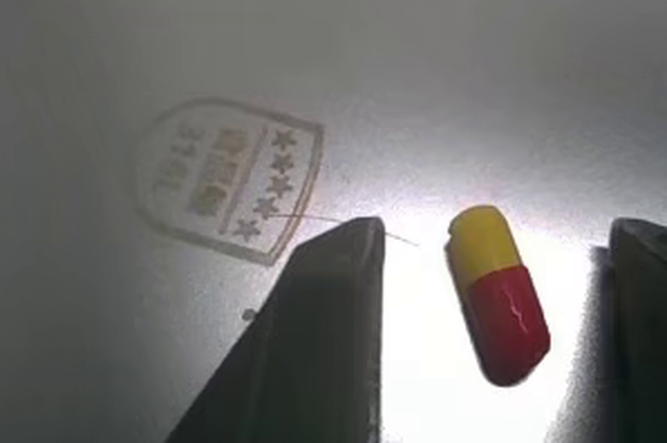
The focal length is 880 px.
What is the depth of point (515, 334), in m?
0.096
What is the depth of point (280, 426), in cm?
6.5
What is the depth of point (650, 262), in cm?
9.1
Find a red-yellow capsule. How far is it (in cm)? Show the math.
Location: (506, 330)
Edges: (469, 209), (525, 376)
Size in the image = √((525 - 469)² + (376 - 209)²) = 176 px
Physical size ≈ 2.0 cm
Depth = focal length × physical size / size in the image = 880 × 2.0 / 176 = 10.0 cm
